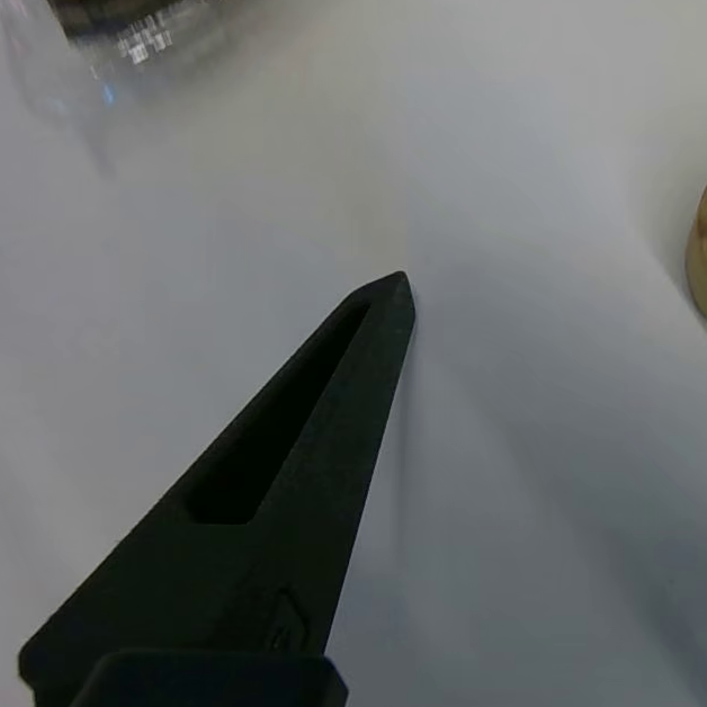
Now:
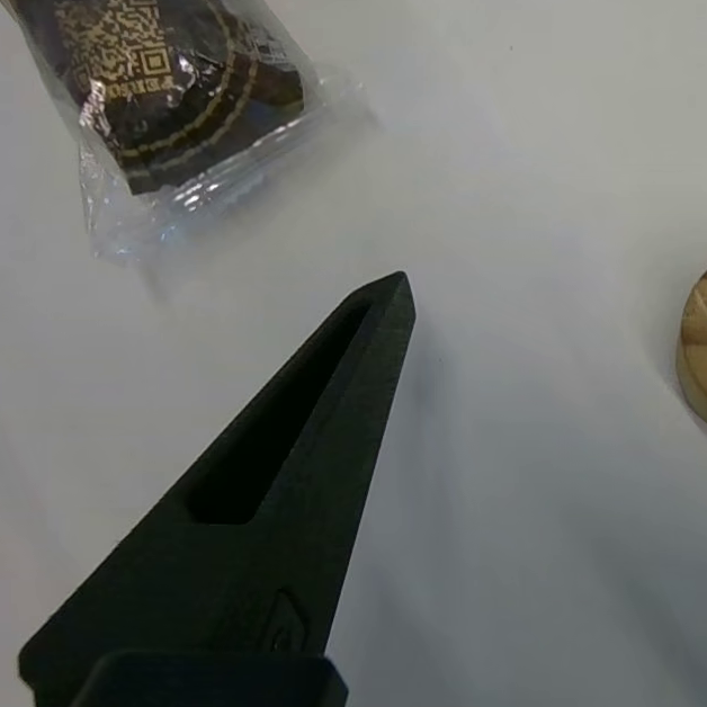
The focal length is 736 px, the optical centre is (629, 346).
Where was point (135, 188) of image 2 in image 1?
[72, 36]
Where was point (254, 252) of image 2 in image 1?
[217, 123]
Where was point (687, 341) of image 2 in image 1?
[703, 232]
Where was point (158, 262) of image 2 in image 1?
[107, 130]
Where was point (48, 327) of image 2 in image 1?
out of view
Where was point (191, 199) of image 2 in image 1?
[141, 57]
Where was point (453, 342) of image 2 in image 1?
[441, 232]
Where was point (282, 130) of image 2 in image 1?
out of view
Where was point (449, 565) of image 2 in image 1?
[436, 471]
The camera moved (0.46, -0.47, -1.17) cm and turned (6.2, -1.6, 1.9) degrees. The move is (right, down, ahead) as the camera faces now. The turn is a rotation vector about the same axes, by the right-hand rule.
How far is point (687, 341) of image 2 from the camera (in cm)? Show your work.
Match in image 1: (703, 232)
Lens distortion: small
Corrected for the turn = (703, 232) rotated by (-6.2, 1.6, -1.9) degrees = (720, 310)
Parallax in x = 720 - 687 = 33 px
Pixels from centre = 720 - 629 = 91 px
Depth = (focal length * move right - pixels from centre * move ahead) / parallax = (736 * 0.46 - 91 * (-1.17)) / 33 = (338.56 - (-106.47)) / 33 = 445.03 / 33 = 13.5 cm
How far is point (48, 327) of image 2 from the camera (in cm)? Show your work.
Match in image 1: out of view, so can't triangulate
Depth: about 15.2 cm
